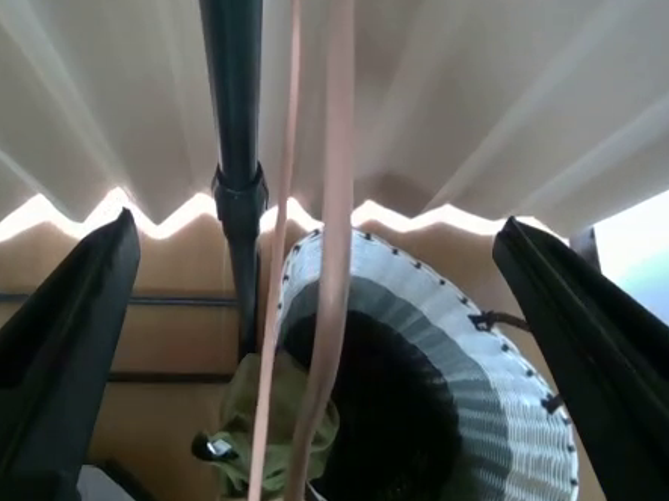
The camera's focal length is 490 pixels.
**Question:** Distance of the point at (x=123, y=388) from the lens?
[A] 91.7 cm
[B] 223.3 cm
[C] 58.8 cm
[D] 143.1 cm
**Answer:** [A]

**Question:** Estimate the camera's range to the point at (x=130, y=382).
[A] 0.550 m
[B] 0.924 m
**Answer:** [B]

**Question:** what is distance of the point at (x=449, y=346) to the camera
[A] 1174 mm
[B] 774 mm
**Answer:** [B]

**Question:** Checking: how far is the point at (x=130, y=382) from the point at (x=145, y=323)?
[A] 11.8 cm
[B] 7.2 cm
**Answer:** [A]

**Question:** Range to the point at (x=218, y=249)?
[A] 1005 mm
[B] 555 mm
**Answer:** [A]

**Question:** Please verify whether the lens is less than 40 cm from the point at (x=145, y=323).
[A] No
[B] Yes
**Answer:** [A]

